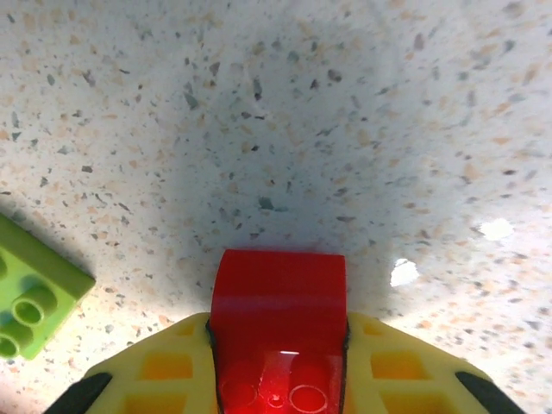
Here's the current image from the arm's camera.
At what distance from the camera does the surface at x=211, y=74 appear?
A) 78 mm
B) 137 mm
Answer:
A) 78 mm
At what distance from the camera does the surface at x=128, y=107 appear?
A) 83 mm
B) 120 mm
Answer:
A) 83 mm
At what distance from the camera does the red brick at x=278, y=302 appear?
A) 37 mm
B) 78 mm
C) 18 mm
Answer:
B) 78 mm
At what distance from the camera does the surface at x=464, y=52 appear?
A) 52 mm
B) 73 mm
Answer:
B) 73 mm
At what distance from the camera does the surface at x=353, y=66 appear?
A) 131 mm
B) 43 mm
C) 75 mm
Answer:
C) 75 mm
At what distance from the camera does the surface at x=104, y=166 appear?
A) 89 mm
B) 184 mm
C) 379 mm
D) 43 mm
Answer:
A) 89 mm
